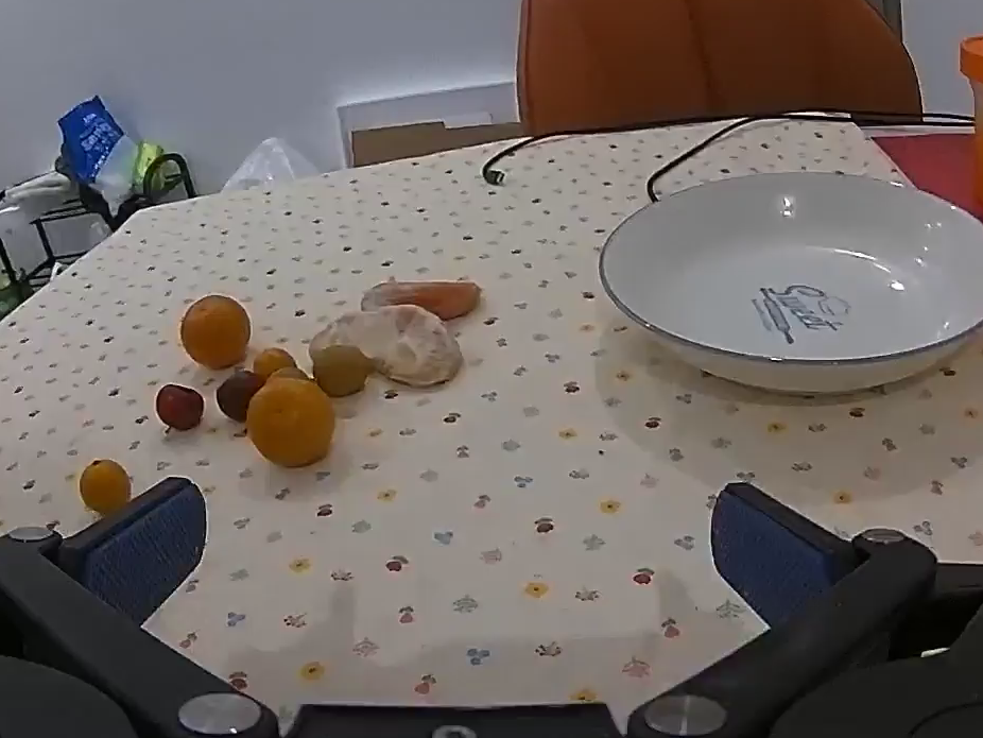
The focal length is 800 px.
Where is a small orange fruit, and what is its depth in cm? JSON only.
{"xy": [217, 326], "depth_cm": 43.1}
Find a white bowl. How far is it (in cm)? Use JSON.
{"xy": [782, 282], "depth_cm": 40.0}
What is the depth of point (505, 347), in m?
0.406
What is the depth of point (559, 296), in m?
0.444
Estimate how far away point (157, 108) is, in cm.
204.3
